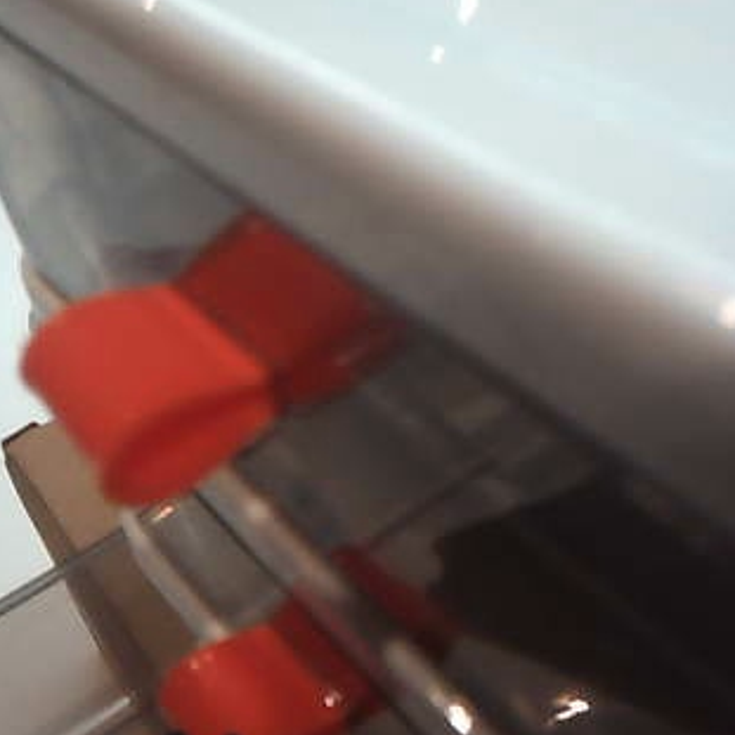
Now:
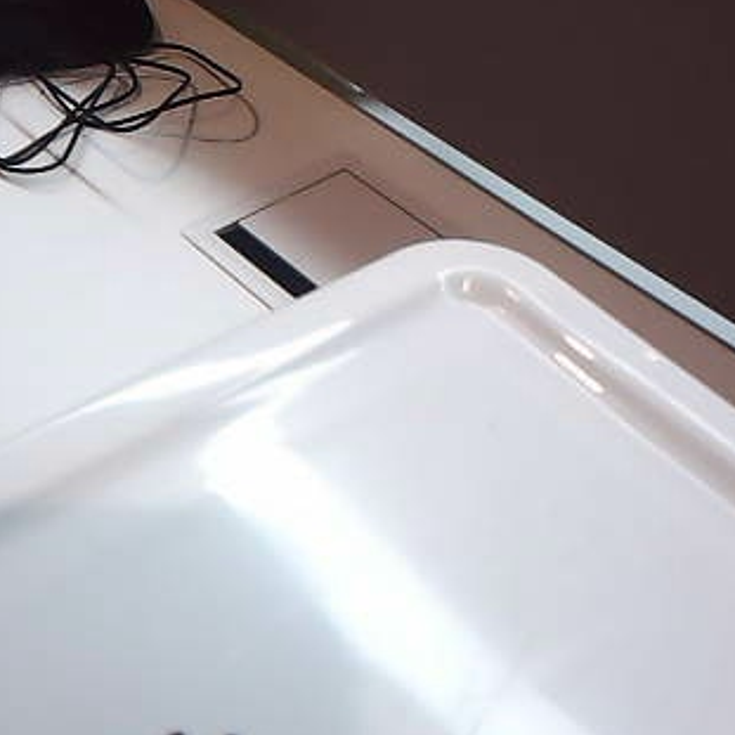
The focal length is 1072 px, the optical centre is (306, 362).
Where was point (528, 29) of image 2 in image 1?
out of view
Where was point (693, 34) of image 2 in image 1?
out of view
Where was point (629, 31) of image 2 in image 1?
out of view
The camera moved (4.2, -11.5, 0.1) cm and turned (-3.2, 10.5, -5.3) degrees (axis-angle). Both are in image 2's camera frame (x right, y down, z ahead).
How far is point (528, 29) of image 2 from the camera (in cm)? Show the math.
Match in image 1: out of view, so can't triangulate
Depth ~ 51.1 cm
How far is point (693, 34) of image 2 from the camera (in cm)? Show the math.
Match in image 1: out of view, so can't triangulate
Depth ~ 44.3 cm
